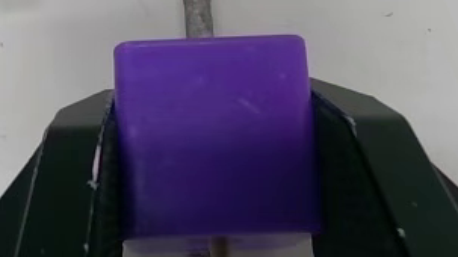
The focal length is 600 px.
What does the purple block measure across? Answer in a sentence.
Width-wise, the purple block comes in at 2.6 cm.
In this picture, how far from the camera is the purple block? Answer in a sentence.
The camera sees the purple block at a depth of 8.1 cm.
